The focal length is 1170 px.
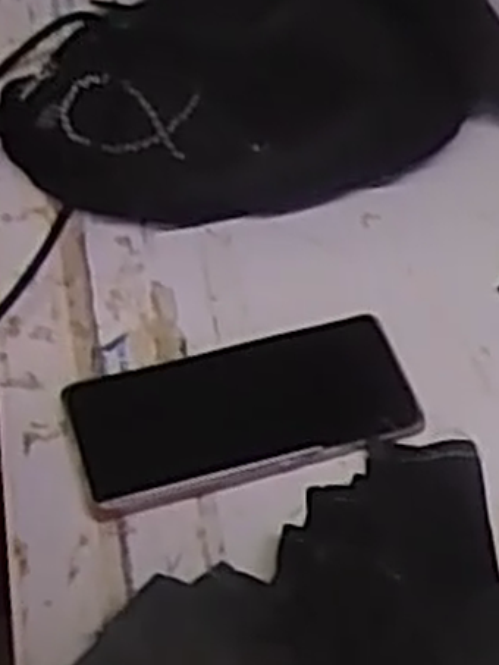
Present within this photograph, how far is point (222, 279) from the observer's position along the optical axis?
2.087 feet

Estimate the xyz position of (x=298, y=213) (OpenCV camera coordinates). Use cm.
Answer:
(2.8, -6.5, 66.4)

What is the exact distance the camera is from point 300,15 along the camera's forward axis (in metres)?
0.689

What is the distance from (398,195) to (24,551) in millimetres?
293

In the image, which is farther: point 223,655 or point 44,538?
point 44,538

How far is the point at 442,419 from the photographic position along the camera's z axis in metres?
0.564

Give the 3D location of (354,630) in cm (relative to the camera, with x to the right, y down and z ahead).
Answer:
(4.1, 11.7, 45.1)

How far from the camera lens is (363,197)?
0.668 m

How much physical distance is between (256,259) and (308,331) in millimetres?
70

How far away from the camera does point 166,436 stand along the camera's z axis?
1.815 ft

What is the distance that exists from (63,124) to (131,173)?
4.4 cm

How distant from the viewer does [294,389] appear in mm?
573

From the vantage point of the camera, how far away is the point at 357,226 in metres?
0.658

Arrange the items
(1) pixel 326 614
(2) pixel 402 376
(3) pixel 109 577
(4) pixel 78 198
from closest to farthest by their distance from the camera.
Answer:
(1) pixel 326 614
(3) pixel 109 577
(2) pixel 402 376
(4) pixel 78 198

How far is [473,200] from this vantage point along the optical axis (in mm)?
661

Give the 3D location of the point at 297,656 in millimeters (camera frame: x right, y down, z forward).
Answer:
(19, 128, 451)

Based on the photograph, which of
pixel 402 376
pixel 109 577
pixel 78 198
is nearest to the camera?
pixel 109 577

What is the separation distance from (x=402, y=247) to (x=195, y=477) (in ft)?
0.630

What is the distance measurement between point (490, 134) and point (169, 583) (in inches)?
13.57

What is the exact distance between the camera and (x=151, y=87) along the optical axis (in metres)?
0.658

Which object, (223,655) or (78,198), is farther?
(78,198)

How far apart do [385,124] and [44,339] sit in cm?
21.9

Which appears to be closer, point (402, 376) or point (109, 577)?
point (109, 577)
